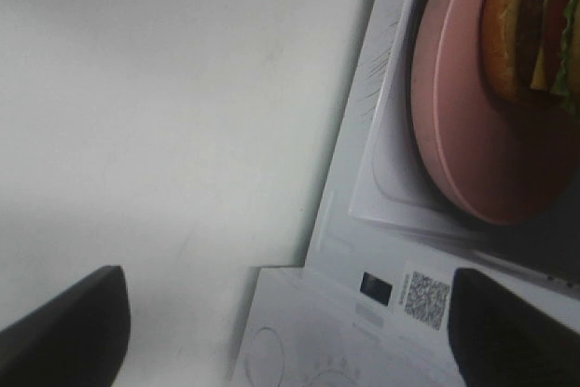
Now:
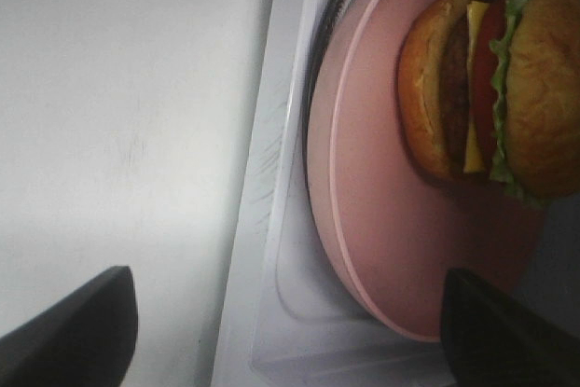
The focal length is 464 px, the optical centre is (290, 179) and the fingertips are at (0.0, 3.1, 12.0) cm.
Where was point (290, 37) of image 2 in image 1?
out of view
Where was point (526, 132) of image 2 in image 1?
out of view
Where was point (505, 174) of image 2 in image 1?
[564, 90]
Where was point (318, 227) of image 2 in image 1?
[414, 120]
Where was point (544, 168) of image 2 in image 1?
out of view
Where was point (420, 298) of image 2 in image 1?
[488, 190]
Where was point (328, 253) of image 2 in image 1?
[420, 143]
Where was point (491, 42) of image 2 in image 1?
out of view
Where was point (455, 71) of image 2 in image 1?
[532, 8]
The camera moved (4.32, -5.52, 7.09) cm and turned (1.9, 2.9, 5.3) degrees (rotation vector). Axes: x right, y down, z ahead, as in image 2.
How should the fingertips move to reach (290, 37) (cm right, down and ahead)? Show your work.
Match in image 1: out of view, so can't triangulate
Estimated depth ~ 22.3 cm
Right of the camera = (x - centre x) * depth / focal length = (290 - 290) * 22.3 / 464 = 0.0 cm
Down from the camera = (y - centre y) * depth / focal length = (37 - 179) * 22.3 / 464 = -6.8 cm
From the fingertips = (right, down, depth) - fingertips = (0.0, -6.8, 22.3) - (0.0, 3.1, 12.0) = (0.0, -9.9, 10.3) cm
If I closed now, would that point be between the fingertips? no
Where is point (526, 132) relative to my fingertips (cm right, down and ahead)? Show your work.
Match in image 1: out of view, so can't triangulate
Estimated depth ~ 20.1 cm
Right of the camera = (x - centre x) * depth / focal length = (526 - 290) * 20.1 / 464 = 10.2 cm
Down from the camera = (y - centre y) * depth / focal length = (132 - 179) * 20.1 / 464 = -2.0 cm
From the fingertips = (right, down, depth) - fingertips = (10.2, -2.0, 20.1) - (0.0, 3.1, 12.0) = (10.2, -5.1, 8.1) cm
If I closed now, would that point be between the fingertips? no
